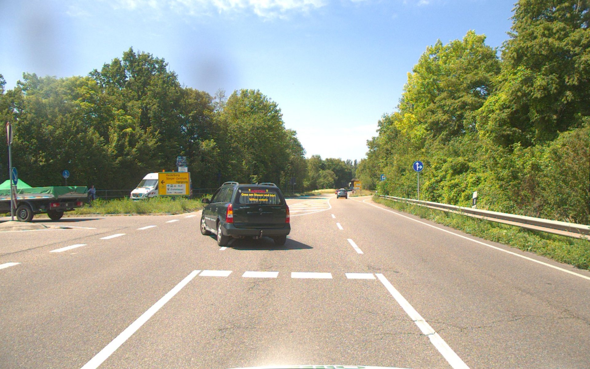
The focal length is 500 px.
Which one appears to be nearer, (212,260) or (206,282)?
(206,282)

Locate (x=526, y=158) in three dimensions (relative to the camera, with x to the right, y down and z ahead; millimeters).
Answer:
(8142, -798, 17844)

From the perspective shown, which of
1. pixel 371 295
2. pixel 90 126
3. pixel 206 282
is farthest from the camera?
pixel 90 126

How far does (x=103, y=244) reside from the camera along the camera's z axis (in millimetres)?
12008

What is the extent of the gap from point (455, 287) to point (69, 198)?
1775 cm

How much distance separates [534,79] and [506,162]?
3785 millimetres

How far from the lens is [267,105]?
7587 cm

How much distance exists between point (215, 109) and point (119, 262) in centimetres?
6045

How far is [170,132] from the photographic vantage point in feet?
174

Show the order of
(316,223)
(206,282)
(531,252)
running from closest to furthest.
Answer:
(206,282) → (531,252) → (316,223)

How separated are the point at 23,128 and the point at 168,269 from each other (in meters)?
35.1

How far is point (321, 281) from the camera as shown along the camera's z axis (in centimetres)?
790

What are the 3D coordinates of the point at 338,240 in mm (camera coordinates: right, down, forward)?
(1028, 1522, 13328)

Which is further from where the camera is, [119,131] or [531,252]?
[119,131]

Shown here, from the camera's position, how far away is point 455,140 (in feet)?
112

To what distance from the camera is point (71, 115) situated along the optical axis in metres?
41.6

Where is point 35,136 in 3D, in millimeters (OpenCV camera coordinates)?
(-21221, -3463, 39839)

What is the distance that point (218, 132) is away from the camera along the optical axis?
64.6 meters

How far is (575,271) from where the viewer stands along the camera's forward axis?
9.02 meters

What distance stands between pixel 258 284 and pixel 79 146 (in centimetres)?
3752

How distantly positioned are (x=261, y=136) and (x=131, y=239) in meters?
63.9

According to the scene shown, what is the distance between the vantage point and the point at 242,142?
255 feet

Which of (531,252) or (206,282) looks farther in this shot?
(531,252)
